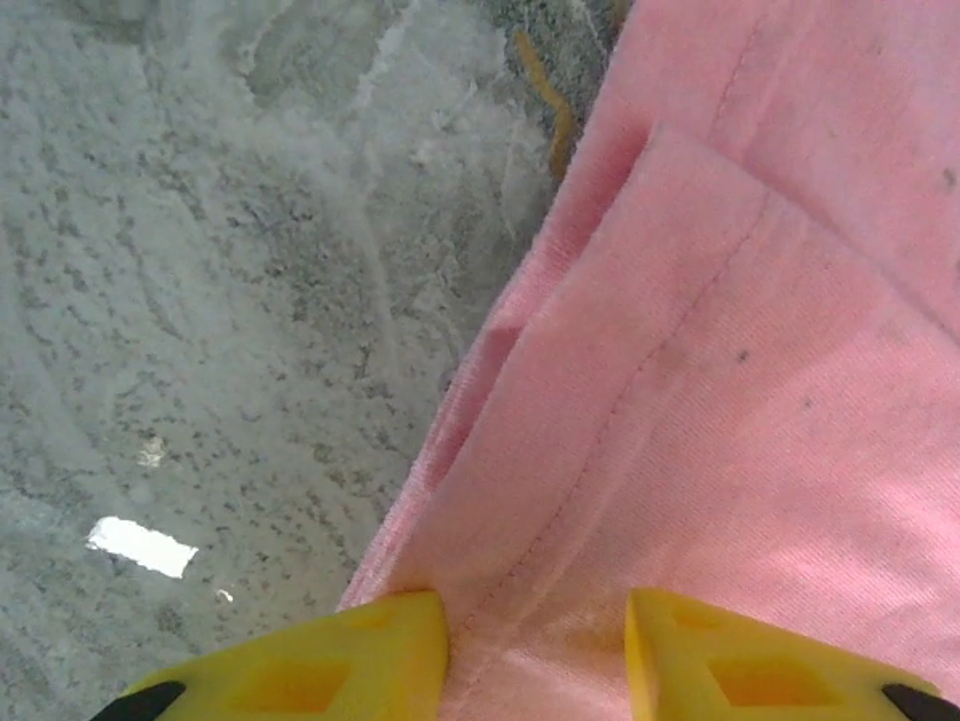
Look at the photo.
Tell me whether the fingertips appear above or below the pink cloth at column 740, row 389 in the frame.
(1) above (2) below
2
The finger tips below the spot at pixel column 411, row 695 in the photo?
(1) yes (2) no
2
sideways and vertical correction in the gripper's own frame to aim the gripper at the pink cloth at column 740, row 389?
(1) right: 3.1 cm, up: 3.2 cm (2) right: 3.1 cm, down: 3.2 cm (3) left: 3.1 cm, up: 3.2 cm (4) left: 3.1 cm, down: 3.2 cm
1
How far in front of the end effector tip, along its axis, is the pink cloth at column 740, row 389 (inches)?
0.6 in
